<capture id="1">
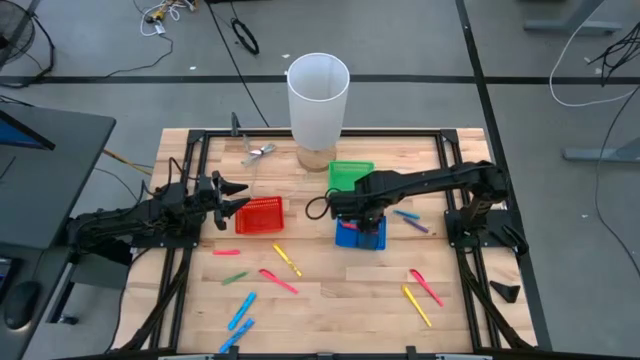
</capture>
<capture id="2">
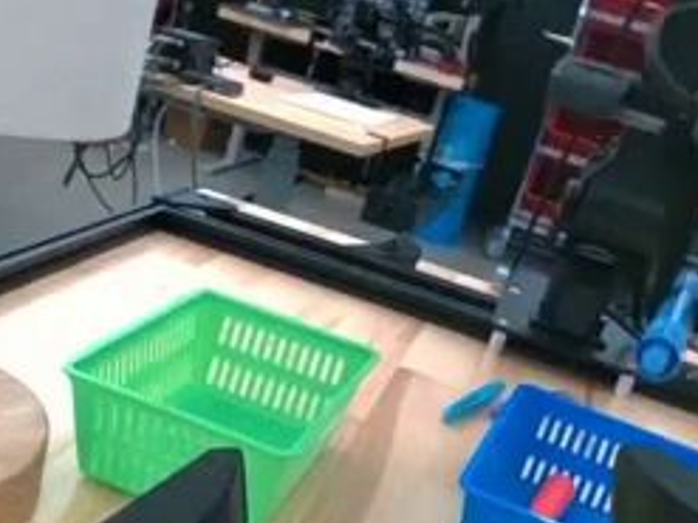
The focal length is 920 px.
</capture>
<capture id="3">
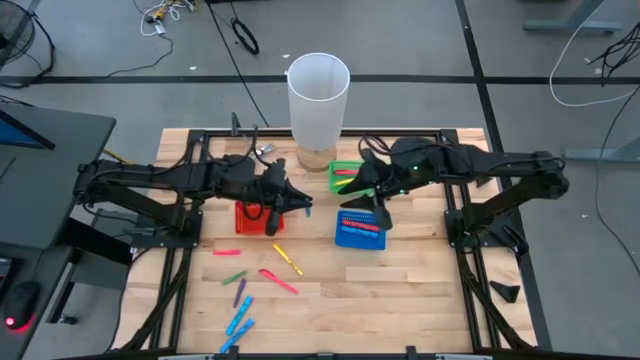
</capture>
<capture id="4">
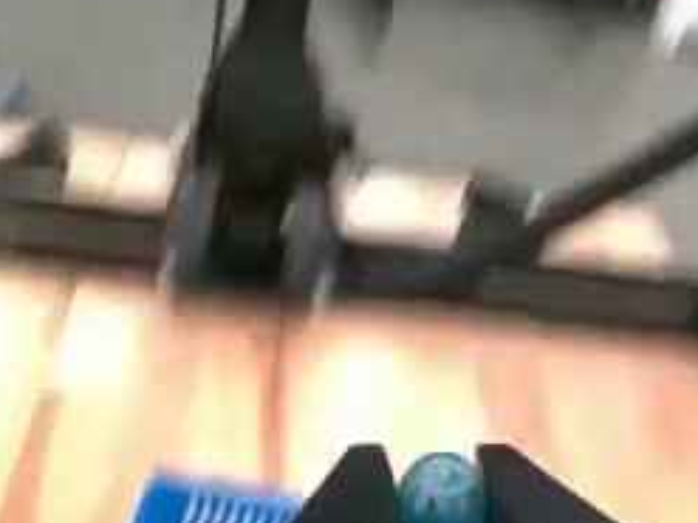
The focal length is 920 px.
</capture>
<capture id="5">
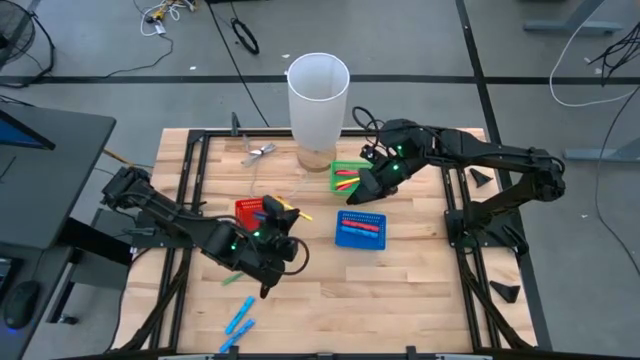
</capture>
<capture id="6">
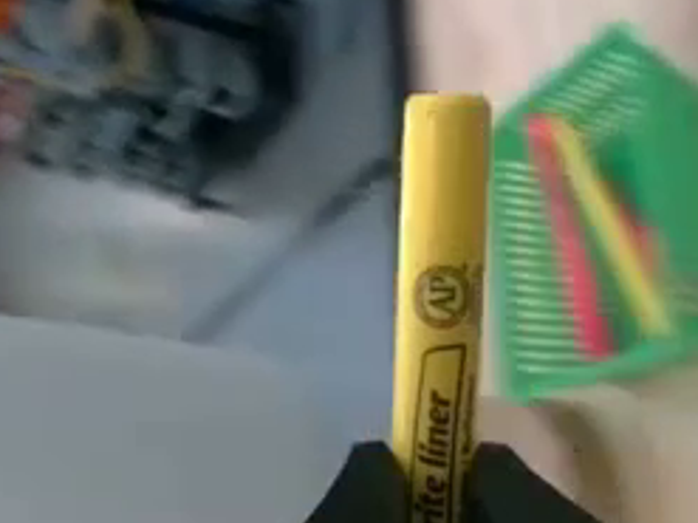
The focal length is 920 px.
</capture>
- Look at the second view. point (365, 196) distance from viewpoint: 2504mm.
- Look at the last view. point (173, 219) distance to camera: 4133mm.
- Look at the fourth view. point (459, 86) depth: 3034mm.
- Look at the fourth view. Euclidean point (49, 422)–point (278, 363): 153mm.
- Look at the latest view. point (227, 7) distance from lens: 3421mm.
